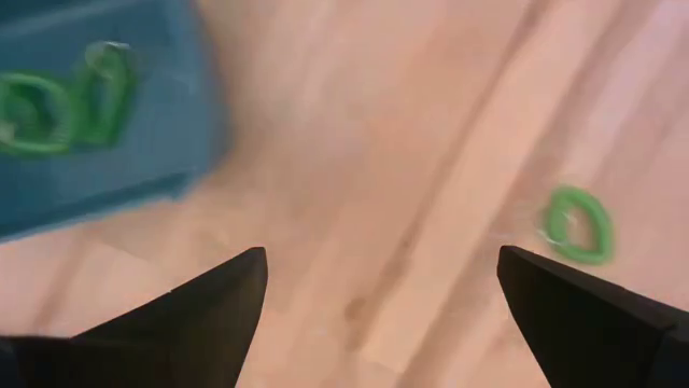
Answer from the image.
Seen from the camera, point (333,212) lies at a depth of 0.236 meters.
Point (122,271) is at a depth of 0.241 meters.
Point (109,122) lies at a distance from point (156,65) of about 0.047 meters.
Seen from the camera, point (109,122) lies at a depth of 0.219 meters.
